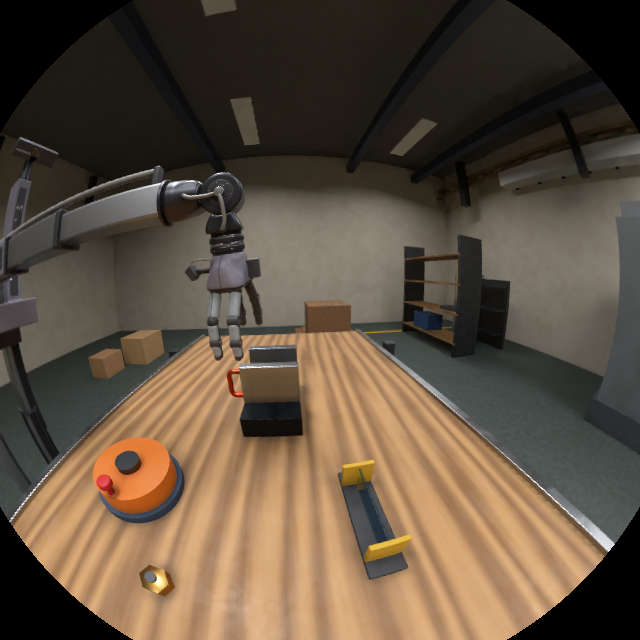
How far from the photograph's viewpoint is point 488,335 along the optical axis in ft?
11.262

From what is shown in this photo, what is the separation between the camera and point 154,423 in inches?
15.88

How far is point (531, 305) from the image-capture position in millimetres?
2993

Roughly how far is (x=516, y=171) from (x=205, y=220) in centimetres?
694.1

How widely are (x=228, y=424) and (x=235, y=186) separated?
48.5cm

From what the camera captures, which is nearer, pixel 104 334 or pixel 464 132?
pixel 464 132

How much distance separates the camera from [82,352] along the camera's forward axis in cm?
279.1

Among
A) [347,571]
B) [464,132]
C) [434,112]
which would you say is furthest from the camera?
[464,132]

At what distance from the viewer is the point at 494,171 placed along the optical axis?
3.205m

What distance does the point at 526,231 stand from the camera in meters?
2.850

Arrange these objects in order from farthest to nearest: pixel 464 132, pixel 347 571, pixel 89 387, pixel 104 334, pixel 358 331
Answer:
1. pixel 104 334
2. pixel 464 132
3. pixel 89 387
4. pixel 358 331
5. pixel 347 571

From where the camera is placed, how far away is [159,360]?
2.899 meters

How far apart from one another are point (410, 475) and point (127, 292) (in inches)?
279.45

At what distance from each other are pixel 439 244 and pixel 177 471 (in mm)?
6873

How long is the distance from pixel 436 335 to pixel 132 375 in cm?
475.6

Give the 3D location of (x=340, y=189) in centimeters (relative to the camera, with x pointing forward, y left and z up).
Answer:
(492.5, -51.3, 326.8)

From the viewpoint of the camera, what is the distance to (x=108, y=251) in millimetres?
4035

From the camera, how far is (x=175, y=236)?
4.572 m

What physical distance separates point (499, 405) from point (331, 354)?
78.61 inches

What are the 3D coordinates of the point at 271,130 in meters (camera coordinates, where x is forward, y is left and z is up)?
(3.398, 1.010, 3.947)

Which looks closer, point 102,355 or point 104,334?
point 102,355

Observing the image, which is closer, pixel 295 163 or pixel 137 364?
pixel 137 364

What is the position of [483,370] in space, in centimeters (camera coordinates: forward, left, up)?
(242.9, -223.3, -69.0)
